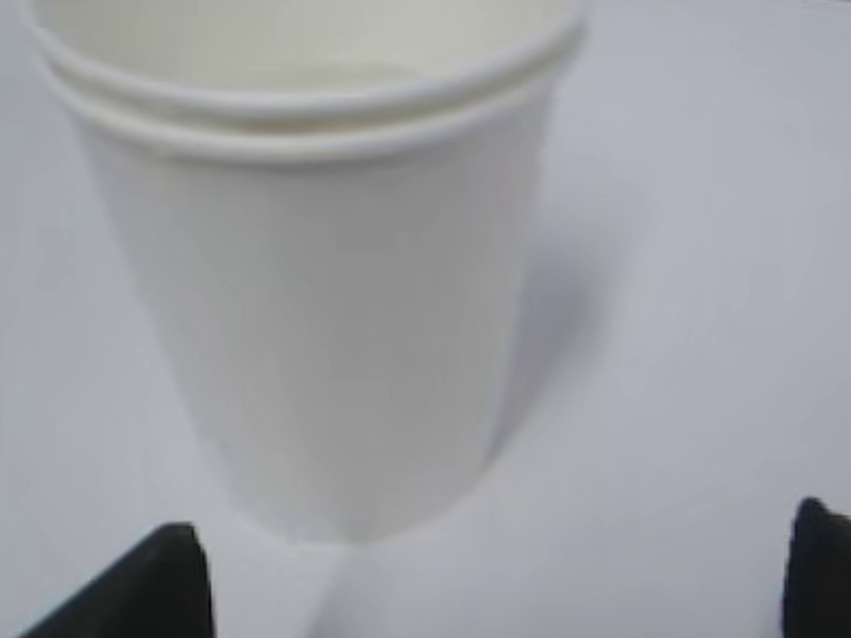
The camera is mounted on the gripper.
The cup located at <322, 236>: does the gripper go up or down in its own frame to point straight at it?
up
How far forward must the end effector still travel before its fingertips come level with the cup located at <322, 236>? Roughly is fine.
3 centimetres
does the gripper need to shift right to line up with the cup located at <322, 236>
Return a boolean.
false
